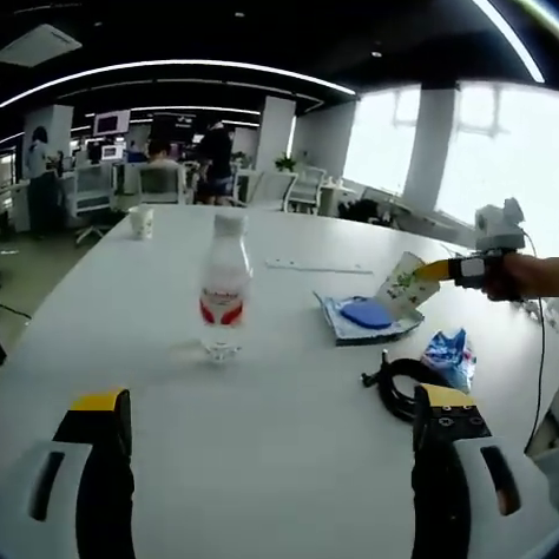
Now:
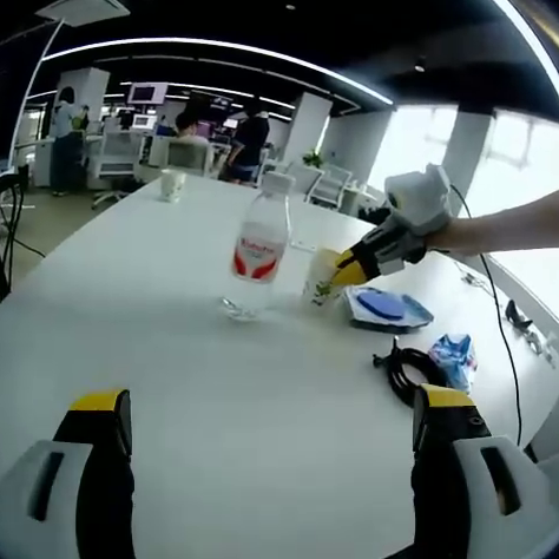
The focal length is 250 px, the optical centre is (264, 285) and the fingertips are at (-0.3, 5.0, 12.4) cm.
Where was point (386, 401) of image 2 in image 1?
[377, 418]
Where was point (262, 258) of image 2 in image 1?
[227, 305]
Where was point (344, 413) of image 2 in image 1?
[334, 440]
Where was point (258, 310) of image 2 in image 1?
[238, 347]
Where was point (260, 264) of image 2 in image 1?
[227, 310]
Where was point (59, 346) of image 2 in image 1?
[57, 412]
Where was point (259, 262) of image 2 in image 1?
[226, 308]
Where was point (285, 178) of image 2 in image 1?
[236, 219]
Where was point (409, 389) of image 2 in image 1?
[402, 402]
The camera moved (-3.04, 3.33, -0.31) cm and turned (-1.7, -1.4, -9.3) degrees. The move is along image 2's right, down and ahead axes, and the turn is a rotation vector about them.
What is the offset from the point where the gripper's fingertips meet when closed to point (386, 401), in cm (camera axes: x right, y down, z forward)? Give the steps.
Match in image 1: (377, 418)
Lens distortion: too large to triangulate
Estimated depth ≈ 24.8 cm
Right of the camera ≈ 14.5 cm
Down from the camera ≈ 13.8 cm
Offset = (right, down, depth) - fingertips = (14.5, 13.8, 24.8) - (-0.3, 5.0, 12.4) = (14.8, 8.8, 12.4) cm
Between the fingers? no
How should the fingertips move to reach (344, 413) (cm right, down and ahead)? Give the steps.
Match in image 1: (334, 440)
Lens distortion: too large to triangulate
Estimated depth ≈ 22.4 cm
Right of the camera ≈ 8.3 cm
Down from the camera ≈ 13.2 cm
Offset = (right, down, depth) - fingertips = (8.3, 13.2, 22.4) - (-0.3, 5.0, 12.4) = (8.6, 8.2, 10.0) cm
Between the fingers? no
